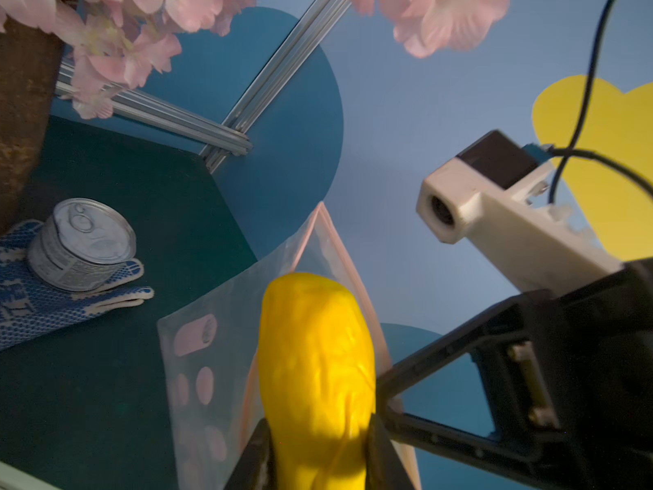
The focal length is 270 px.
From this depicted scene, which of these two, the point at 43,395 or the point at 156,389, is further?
the point at 156,389

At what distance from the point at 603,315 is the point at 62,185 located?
48.3 centimetres

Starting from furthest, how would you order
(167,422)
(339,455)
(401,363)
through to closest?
(167,422), (401,363), (339,455)

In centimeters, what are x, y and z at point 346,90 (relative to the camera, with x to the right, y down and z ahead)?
(3.5, -25.2, 50.7)

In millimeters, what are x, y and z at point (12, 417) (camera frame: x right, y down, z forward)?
(-255, 130, 202)

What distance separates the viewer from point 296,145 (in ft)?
1.784

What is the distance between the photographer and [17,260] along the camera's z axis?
0.795 feet

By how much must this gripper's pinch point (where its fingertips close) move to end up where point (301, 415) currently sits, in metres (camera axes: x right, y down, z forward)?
(-0.004, -0.011, -0.015)

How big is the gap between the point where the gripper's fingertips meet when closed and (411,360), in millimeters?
49

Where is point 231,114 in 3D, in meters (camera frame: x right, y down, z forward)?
(-0.191, -0.239, 0.557)

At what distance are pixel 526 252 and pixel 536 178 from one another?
0.098 feet

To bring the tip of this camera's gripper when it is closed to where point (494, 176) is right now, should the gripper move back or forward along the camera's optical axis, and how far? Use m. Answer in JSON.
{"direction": "forward", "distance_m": 0.038}

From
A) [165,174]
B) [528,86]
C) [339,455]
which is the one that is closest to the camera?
[339,455]

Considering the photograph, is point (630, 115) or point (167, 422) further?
point (630, 115)

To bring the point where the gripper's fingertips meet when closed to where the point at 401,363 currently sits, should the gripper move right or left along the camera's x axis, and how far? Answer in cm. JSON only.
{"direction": "right", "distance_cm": 3.7}

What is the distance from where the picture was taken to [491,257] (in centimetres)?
14.5

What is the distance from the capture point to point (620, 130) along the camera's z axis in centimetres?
39.2

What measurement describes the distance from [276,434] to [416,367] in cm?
6.4

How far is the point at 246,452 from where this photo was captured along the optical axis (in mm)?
72

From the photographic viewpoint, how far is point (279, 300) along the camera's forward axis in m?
0.092

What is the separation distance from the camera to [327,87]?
51.7cm

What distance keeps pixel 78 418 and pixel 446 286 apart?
0.503m

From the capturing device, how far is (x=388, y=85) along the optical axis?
0.484 metres

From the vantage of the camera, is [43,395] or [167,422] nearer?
[43,395]

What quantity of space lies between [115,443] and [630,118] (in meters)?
0.701

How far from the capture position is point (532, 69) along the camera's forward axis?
0.421 metres

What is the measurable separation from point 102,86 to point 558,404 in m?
0.264
